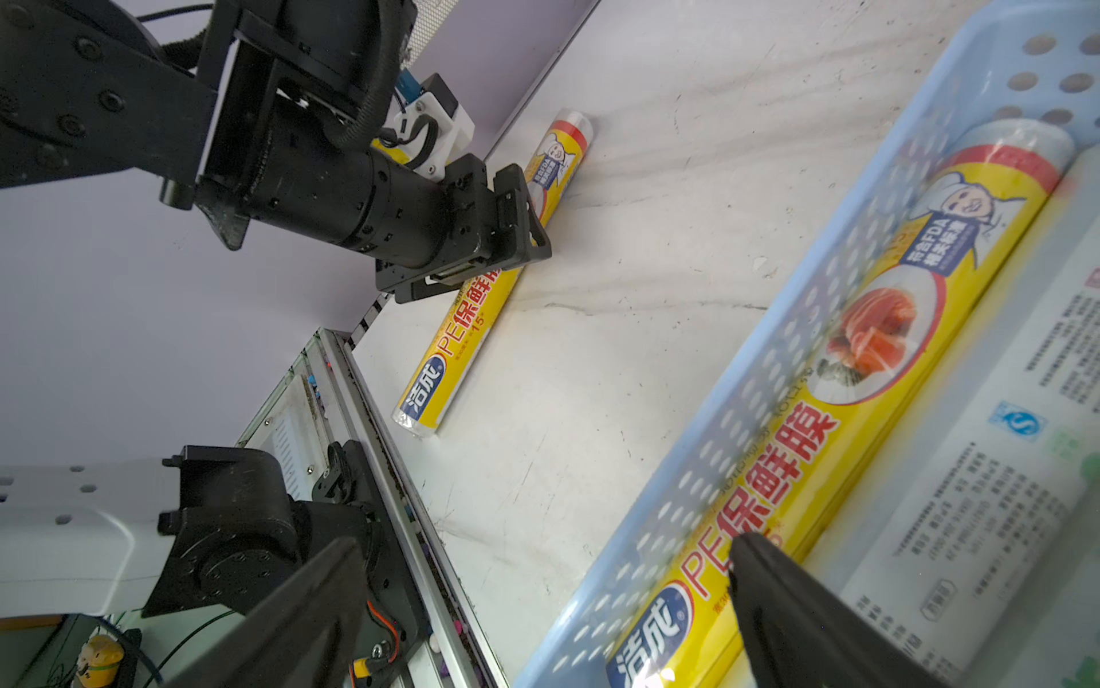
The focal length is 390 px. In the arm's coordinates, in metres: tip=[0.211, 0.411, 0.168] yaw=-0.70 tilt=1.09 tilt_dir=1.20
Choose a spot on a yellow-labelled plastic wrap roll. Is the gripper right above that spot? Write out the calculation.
Yellow-labelled plastic wrap roll: at (796, 471)
Where the gripper would land: (675, 569)
Error right in the image ≈ 0.058 m
Error up in the image ≈ 0.034 m
Image right, in the arm's axes = (cos(yaw), sin(yaw)) = (cos(-0.70), sin(-0.70)) = (0.765, -0.644)
Image up, in the arm's axes = (-sin(yaw), cos(yaw)) = (0.644, 0.765)
Move = error right × image right + error up × image up = 0.058 × (0.765, -0.644) + 0.034 × (0.644, 0.765) = (0.066, -0.011) m
Goal = tip + move = (0.211, 0.411) + (0.066, -0.011) = (0.277, 0.400) m
Length of the move = √(0.066² + (-0.011)²) = 0.067 m
Lined up (within 0.02 m)? 0.067 ≥ 0.02, so no
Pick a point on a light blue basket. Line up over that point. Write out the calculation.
Light blue basket: at (971, 79)
Where the gripper would land: (675, 569)
Error right in the image ≈ 0.163 m
Error up in the image ≈ 0.168 m
Image right, in the arm's axes = (cos(yaw), sin(yaw)) = (cos(-0.70), sin(-0.70)) = (0.765, -0.644)
Image up, in the arm's axes = (-sin(yaw), cos(yaw)) = (0.644, 0.765)
Move = error right × image right + error up × image up = 0.163 × (0.765, -0.644) + 0.168 × (0.644, 0.765) = (0.233, 0.024) m
Goal = tip + move = (0.211, 0.411) + (0.233, 0.024) = (0.444, 0.435) m
Length of the move = √(0.233² + 0.024²) = 0.234 m
Lined up before moving (within 0.02 m)? 0.234 ≥ 0.02, so no
